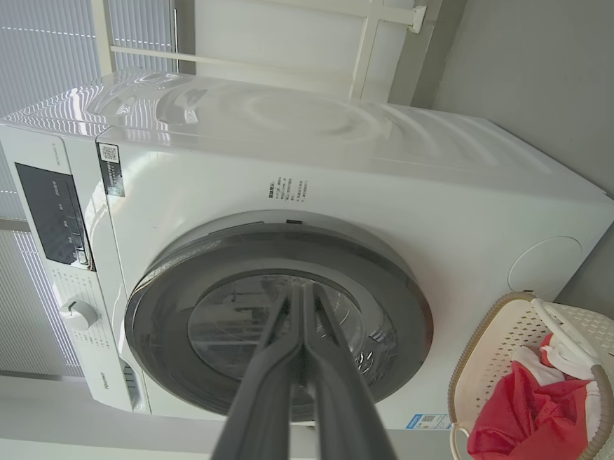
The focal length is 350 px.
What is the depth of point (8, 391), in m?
2.09
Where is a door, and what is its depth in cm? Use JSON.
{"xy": [172, 302], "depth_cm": 47.9}
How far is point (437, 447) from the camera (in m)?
0.90
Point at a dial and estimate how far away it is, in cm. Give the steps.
Pixel: (78, 313)
Edges: (65, 302), (90, 326)
Size in the image = sqrt((90 - 65)^2 + (326 - 302)^2) = 35 px
Actual size ≈ 5.4 cm
Depth = focal length * actual size / size in the image = 350 * 5.4 / 35 = 54.0 cm
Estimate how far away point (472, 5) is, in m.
0.90
